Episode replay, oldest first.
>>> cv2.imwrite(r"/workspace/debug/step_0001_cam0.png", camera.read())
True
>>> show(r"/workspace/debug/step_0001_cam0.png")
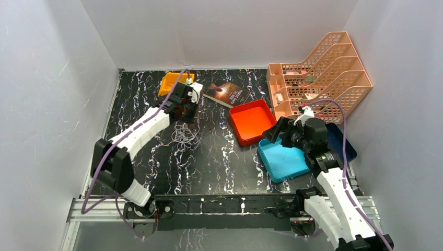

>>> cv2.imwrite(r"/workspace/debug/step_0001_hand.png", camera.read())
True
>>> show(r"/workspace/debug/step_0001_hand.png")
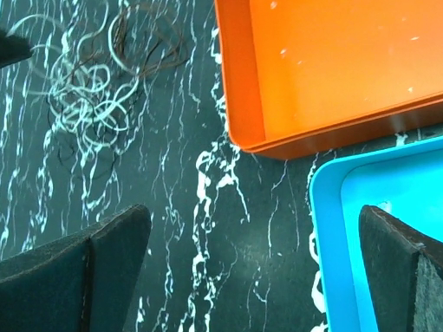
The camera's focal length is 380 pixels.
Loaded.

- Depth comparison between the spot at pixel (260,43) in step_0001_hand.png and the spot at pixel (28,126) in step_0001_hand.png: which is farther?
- The spot at pixel (28,126) in step_0001_hand.png is farther.
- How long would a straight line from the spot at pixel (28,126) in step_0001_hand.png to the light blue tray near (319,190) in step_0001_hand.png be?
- Just about 54.3 centimetres.
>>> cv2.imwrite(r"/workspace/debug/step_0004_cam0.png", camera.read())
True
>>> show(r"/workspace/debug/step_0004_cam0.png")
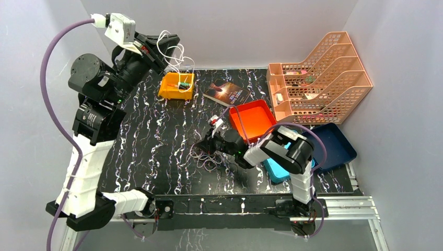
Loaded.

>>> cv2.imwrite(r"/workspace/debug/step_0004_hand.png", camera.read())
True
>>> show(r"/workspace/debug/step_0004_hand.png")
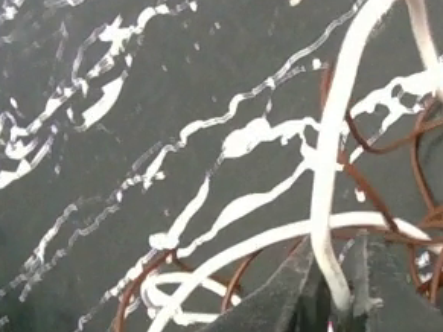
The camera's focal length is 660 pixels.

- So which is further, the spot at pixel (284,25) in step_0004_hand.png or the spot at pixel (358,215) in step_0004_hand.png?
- It would be the spot at pixel (284,25) in step_0004_hand.png.
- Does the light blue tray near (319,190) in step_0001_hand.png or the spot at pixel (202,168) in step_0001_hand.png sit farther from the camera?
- That's the spot at pixel (202,168) in step_0001_hand.png.
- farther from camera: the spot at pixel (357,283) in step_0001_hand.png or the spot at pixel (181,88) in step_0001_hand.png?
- The spot at pixel (181,88) in step_0001_hand.png, by depth.
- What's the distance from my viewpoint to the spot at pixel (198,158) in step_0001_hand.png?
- The spot at pixel (198,158) in step_0001_hand.png sits about 39.7 centimetres away.
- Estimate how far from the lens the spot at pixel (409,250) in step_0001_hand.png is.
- It's about 9.0 centimetres away.
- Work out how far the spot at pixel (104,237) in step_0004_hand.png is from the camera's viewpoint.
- Roughly 27.3 centimetres from the viewpoint.
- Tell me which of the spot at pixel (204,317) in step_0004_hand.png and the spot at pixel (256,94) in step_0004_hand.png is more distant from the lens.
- The spot at pixel (256,94) in step_0004_hand.png is the more distant one.
